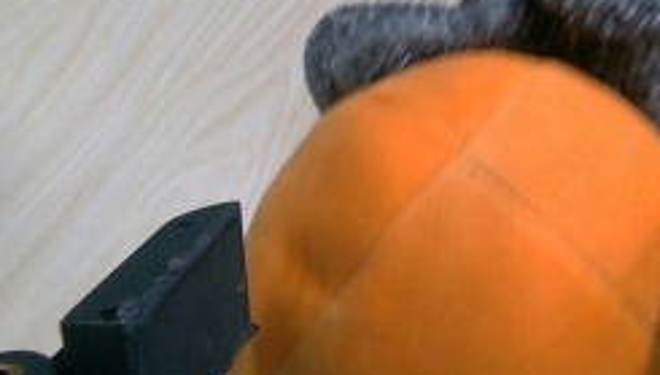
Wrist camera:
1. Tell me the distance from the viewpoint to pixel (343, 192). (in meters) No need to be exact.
0.10 meters
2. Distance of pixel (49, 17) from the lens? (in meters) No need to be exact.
0.36 meters
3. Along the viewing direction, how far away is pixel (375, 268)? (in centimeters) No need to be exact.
9 centimeters
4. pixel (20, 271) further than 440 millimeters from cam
no
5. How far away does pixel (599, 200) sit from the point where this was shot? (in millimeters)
87 millimeters
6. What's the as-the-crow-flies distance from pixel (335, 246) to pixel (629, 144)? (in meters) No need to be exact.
0.05 meters
